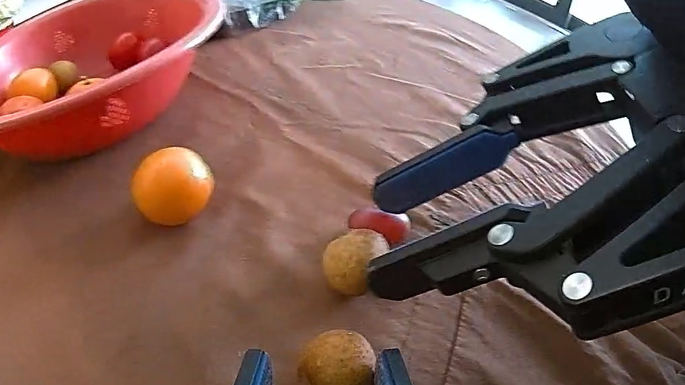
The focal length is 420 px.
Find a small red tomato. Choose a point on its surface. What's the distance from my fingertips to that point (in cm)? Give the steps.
Where the fingertips would meet: at (321, 365), depth: about 13.1 cm
Small red tomato: at (393, 227), depth: about 17.2 cm
Ahead = object depth - fingertip depth = 17.2 - 13.1 = 4.1 cm
Right of the fingertips: about 3.0 cm
Down from the fingertips: about -4.7 cm
Straight-line distance = sqrt(ahead^2 + right^2 + down^2) = sqrt(4.1^2 + 3.0^2 + (-4.7)^2) = 6.9 cm
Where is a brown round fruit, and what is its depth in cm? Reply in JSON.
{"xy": [336, 368], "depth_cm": 11.3}
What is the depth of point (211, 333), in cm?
15.3
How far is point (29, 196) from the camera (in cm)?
19.3
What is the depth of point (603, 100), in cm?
11.8
